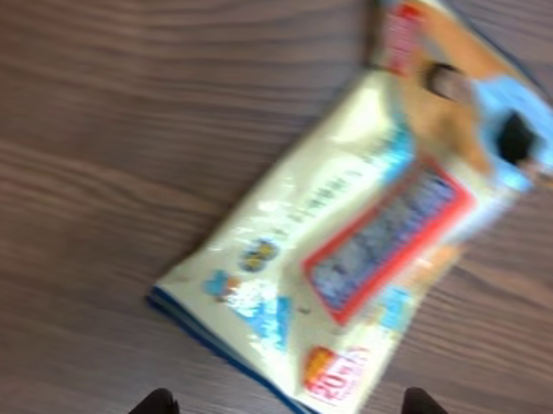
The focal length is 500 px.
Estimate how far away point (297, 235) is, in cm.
24.9
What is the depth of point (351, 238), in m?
0.24
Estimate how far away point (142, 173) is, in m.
0.27
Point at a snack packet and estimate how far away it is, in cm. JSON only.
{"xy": [298, 291], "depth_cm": 24.8}
